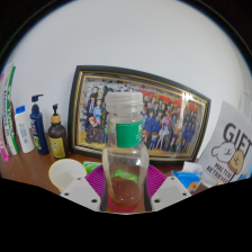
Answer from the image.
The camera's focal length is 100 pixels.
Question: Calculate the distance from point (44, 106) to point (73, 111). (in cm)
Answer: 24.8 centimetres

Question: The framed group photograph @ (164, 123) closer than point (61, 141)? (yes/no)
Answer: no

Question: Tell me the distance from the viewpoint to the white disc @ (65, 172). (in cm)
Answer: 20.3 centimetres

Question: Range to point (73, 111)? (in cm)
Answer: 31.4 centimetres

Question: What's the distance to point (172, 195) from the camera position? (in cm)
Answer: 6.1 centimetres

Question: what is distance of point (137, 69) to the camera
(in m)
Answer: 0.342 metres

